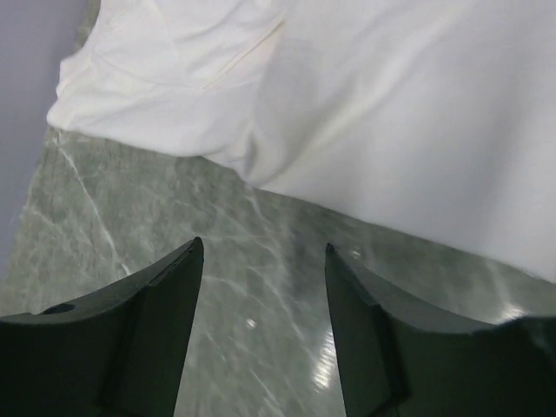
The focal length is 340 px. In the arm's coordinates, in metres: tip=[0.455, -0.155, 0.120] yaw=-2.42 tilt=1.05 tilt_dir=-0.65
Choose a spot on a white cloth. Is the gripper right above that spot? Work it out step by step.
White cloth: at (402, 115)
Going straight down, the gripper lands at: (317, 253)
Gap right in the image ~ 0.062 m
Gap up in the image ~ 0.095 m
Image right, in the arm's axes = (cos(yaw), sin(yaw)) = (cos(-2.42), sin(-2.42)) = (-0.751, -0.661)
Image up, in the arm's axes = (-sin(yaw), cos(yaw)) = (0.661, -0.751)
Move = gap right * image right + gap up * image up = 0.062 * (-0.751, -0.661) + 0.095 * (0.661, -0.751) = (0.016, -0.112) m
New position = tip + move = (0.455, -0.155) + (0.016, -0.112) = (0.471, -0.267) m
Distance to move = sqrt(0.016**2 + (-0.112)**2) = 0.113 m
Lined up (within 0.02 m)? 0.113 >= 0.02, so no
